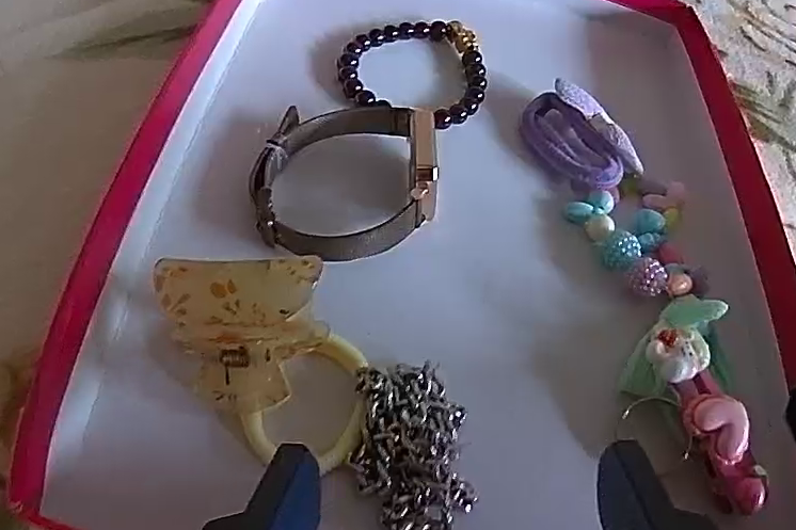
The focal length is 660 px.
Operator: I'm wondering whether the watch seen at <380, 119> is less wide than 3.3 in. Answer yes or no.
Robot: Yes
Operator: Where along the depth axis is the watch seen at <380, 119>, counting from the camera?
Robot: Close to 21.8 cm.
